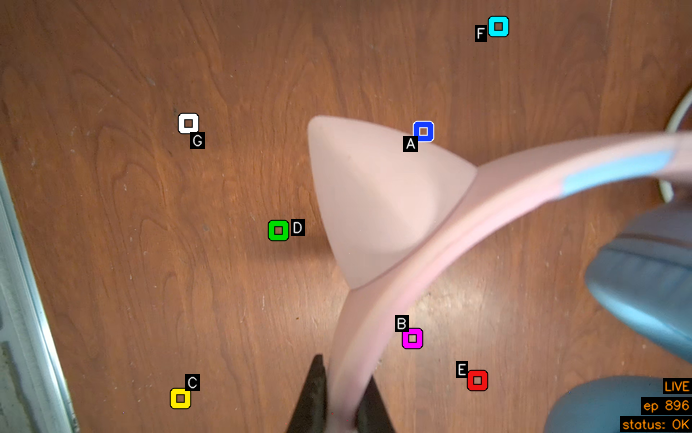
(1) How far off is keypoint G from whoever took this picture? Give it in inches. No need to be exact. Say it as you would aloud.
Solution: eight inches
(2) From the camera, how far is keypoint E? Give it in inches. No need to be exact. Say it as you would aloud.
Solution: ten inches
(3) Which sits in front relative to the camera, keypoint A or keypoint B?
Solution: keypoint A
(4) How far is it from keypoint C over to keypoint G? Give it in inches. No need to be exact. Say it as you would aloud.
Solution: ten inches
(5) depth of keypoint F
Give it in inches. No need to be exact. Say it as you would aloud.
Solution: eight inches
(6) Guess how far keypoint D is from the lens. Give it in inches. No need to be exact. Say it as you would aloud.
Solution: nine inches
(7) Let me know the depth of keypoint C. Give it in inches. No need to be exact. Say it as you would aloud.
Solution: ten inches
